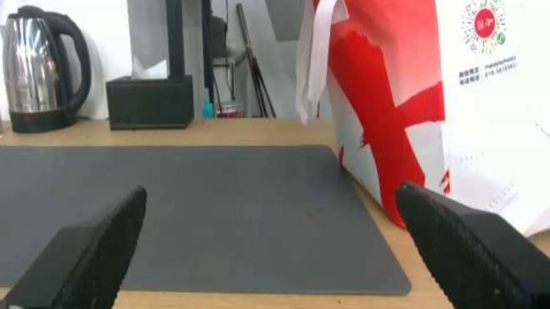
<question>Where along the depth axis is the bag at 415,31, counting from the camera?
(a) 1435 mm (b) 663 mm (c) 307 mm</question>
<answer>(c)</answer>
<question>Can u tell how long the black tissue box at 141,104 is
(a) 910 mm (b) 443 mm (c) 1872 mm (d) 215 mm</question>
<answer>(d)</answer>
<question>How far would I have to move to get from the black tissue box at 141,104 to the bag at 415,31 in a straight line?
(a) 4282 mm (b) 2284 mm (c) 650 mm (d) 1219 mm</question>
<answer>(c)</answer>
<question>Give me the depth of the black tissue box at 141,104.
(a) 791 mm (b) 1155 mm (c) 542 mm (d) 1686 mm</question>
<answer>(a)</answer>
